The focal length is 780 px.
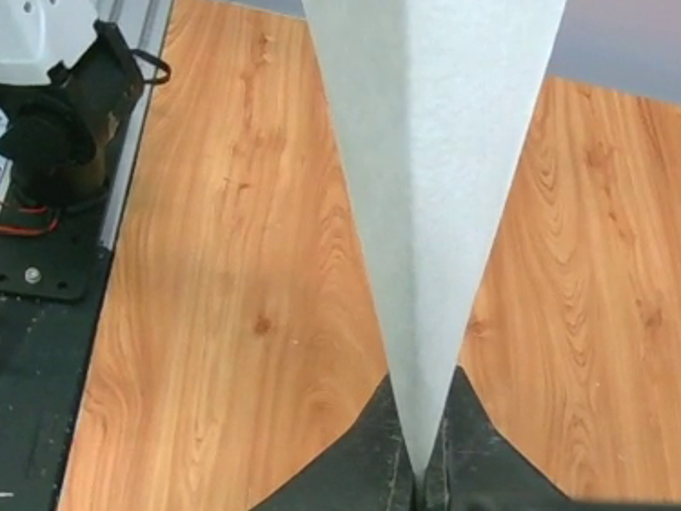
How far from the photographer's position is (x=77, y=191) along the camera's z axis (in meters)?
0.591

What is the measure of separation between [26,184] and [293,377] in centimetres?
23.4

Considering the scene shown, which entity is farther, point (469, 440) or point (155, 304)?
point (155, 304)

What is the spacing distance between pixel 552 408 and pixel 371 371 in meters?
0.152

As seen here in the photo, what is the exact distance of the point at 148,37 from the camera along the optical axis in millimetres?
738

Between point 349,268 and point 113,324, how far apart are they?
18.8 cm

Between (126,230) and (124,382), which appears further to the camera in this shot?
(126,230)

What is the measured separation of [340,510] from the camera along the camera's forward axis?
8.1 cm

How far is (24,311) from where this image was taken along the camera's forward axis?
56.7 centimetres

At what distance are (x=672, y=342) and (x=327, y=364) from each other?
0.319m

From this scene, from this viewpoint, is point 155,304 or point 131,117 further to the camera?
point 131,117

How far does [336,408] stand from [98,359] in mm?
171

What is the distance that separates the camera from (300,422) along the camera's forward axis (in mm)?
565

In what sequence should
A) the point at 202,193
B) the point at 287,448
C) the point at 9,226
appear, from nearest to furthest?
the point at 287,448, the point at 9,226, the point at 202,193

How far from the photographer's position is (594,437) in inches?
23.82

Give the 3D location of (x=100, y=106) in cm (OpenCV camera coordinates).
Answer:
(-15.1, -9.4, 52.2)

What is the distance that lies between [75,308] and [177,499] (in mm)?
157

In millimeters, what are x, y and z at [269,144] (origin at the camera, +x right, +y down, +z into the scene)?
(-59, -96, 700)

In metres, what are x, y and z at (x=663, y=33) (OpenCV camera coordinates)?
(0.358, -0.245, 0.837)

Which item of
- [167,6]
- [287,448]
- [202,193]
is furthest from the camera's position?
[167,6]

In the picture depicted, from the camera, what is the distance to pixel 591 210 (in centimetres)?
74.0

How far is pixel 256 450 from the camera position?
549 millimetres

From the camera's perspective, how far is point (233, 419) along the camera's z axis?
0.557m
